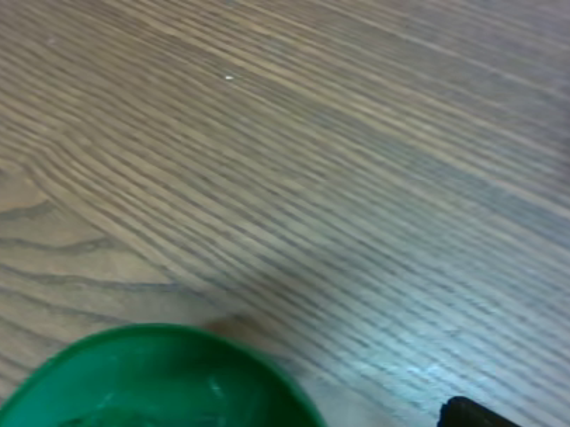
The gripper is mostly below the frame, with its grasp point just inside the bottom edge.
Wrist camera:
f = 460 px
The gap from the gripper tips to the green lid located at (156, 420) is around 2.3cm.
